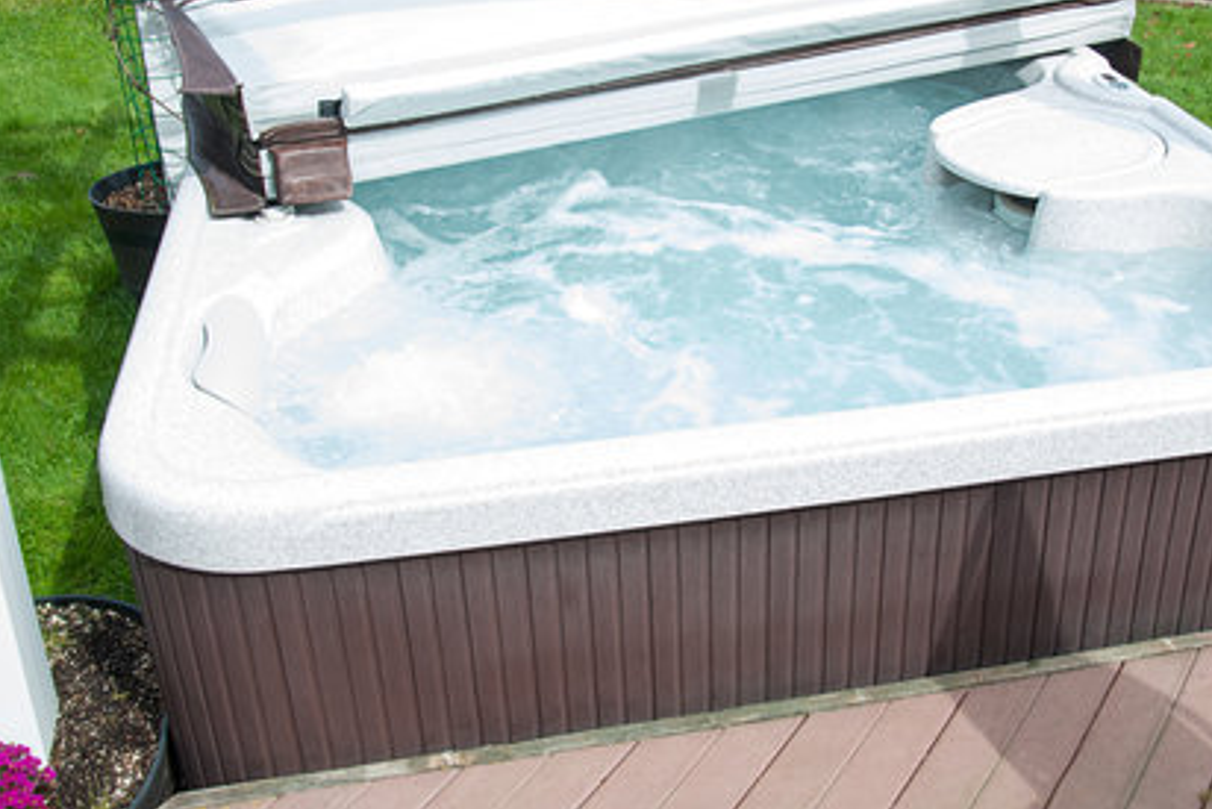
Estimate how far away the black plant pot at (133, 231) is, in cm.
320.1
